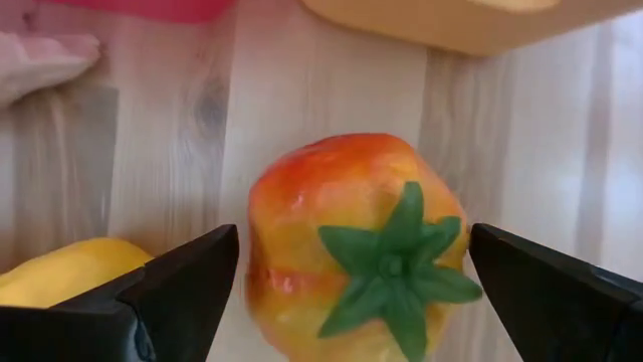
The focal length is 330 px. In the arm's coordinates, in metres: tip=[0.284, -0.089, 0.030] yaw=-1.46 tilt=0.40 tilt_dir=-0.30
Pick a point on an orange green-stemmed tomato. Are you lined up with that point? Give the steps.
Orange green-stemmed tomato: pixel (351, 241)
Going straight down, the gripper lands at: (354, 241)
Error right in the image ≈ -0.007 m
Error up in the image ≈ 0.004 m
Image right, in the arm's axes = (cos(yaw), sin(yaw)) = (cos(-1.46), sin(-1.46)) = (0.111, -0.994)
Image up, in the arm's axes = (-sin(yaw), cos(yaw)) = (0.994, 0.111)
Move = error right × image right + error up × image up = -0.007 × (0.111, -0.994) + 0.004 × (0.994, 0.111) = (0.003, 0.007) m
Goal = tip + move = (0.284, -0.089) + (0.003, 0.007) = (0.287, -0.082) m
Distance to move = √(0.003² + 0.007²) = 0.008 m
Lined up (within 0.02 m)? 0.008 < 0.02, so yes
